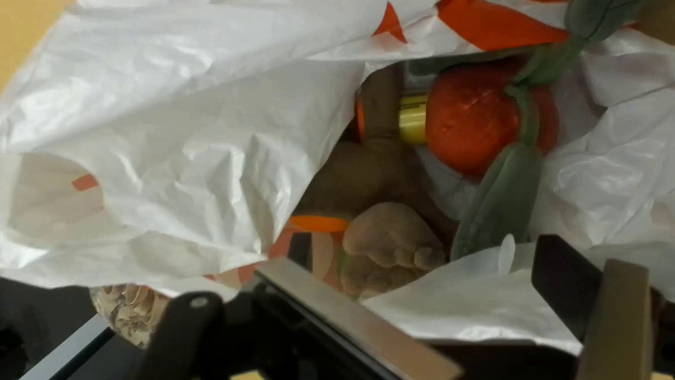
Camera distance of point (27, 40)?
19.1 in
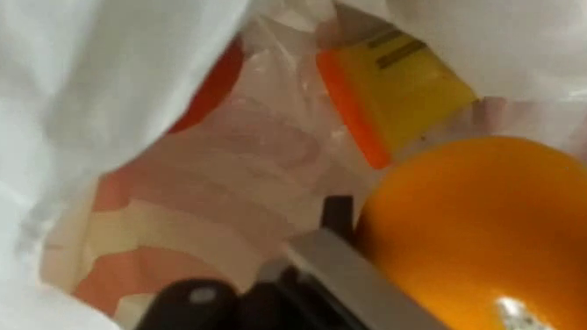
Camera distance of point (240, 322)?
4.4 in
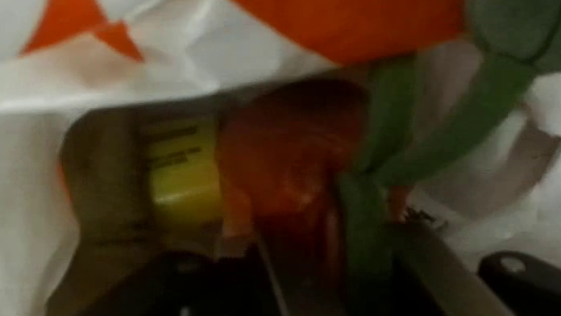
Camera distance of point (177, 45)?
4.9 in
